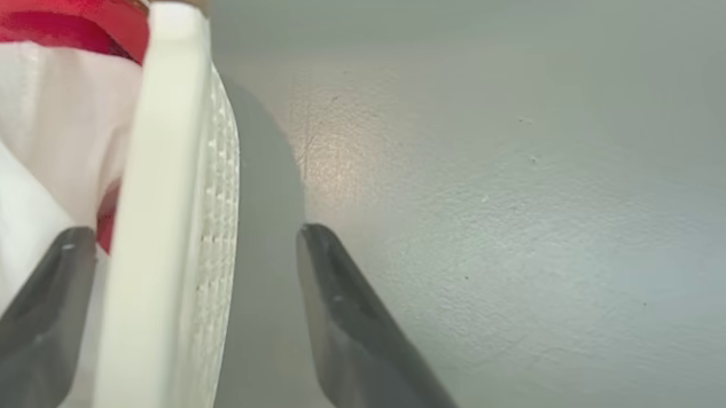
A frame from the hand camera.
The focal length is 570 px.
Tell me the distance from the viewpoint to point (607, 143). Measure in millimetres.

249 mm

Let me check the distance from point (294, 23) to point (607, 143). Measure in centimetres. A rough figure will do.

14 cm

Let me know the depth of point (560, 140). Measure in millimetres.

250 mm

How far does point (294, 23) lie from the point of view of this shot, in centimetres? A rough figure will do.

27 cm

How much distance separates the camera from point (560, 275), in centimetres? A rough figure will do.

24 cm

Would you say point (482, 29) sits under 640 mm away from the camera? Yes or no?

yes

